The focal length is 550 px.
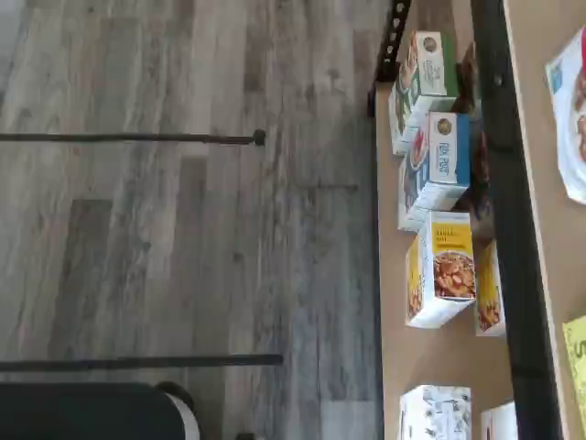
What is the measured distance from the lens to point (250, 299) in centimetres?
101.6

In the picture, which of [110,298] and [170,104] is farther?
[170,104]

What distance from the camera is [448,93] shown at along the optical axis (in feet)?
2.850

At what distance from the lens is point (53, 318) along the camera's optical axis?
40.18 inches

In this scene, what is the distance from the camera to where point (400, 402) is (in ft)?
2.890

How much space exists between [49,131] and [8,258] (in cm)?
27.2

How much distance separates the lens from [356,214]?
1064mm

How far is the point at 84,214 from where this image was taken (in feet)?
3.531

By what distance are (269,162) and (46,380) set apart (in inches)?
22.51

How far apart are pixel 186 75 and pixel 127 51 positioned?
0.144m

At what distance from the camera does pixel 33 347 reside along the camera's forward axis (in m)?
1.007

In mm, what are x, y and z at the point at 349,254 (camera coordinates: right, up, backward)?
(91, -46, -1038)

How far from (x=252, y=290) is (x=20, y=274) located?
43.9 cm

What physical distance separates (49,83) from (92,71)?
0.093 metres

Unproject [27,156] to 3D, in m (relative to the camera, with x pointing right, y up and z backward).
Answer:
(-0.548, 0.148, -1.117)

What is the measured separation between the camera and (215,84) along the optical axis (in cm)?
116.5

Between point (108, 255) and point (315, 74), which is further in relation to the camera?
point (315, 74)

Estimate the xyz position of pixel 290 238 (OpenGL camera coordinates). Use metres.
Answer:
(-0.020, -0.017, -1.049)

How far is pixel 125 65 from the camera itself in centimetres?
118.5

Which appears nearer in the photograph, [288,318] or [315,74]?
[288,318]

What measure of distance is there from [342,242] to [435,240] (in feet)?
0.943
